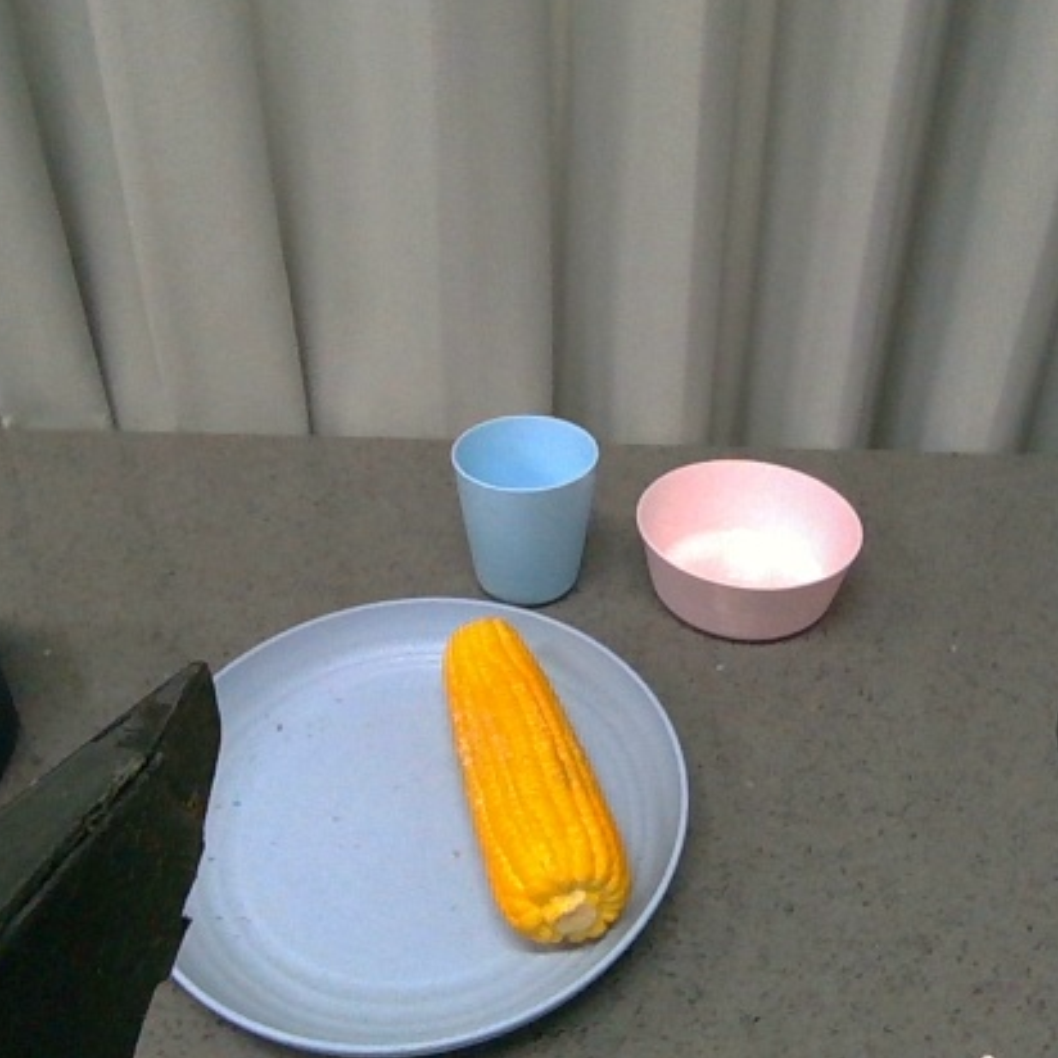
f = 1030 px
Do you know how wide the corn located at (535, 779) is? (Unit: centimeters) It's about 5.0 centimeters across.
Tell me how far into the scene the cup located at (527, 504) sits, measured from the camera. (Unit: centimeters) Close to 51.3 centimeters.
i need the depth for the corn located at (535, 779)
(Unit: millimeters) It's roughly 389 millimeters from the lens.
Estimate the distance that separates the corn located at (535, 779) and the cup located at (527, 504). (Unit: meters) 0.159 meters
